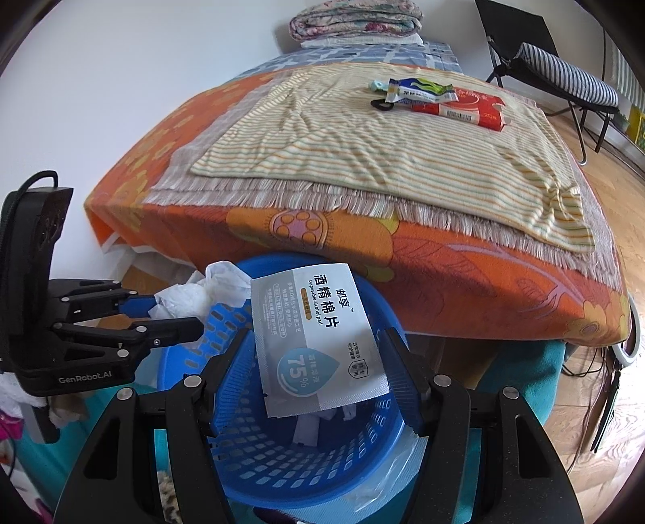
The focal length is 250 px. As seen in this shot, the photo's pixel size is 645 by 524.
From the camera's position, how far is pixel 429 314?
0.215 metres

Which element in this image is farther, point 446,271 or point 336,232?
point 336,232

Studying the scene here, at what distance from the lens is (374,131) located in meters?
0.256

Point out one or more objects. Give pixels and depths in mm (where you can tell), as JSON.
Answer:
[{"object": "striped blanket", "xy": [383, 137], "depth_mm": 246}, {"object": "black folding chair", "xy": [544, 68]}, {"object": "basket", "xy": [291, 464], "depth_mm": 235}, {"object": "grey alcohol pad packet", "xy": [318, 338], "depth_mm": 116}, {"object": "red pack", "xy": [455, 107], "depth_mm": 249}, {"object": "tissue", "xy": [202, 290], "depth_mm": 172}]

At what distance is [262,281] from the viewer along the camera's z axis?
0.136m

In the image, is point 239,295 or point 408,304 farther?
point 408,304

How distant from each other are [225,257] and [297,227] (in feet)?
0.480

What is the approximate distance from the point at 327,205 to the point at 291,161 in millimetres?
83

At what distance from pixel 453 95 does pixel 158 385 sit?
1.626ft

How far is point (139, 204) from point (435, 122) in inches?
17.75

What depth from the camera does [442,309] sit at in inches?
7.79

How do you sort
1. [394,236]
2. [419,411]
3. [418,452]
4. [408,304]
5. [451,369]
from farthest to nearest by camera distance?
1. [451,369]
2. [418,452]
3. [408,304]
4. [394,236]
5. [419,411]

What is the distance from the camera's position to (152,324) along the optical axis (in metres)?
0.130

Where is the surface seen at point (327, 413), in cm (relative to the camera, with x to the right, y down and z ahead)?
(1.7, 24.0, 35.9)

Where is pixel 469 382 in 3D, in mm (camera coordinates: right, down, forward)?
(270, 203, 347)

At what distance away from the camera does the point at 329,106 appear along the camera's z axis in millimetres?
318

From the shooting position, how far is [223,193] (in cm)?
25.9

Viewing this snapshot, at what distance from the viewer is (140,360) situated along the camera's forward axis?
10.7 centimetres
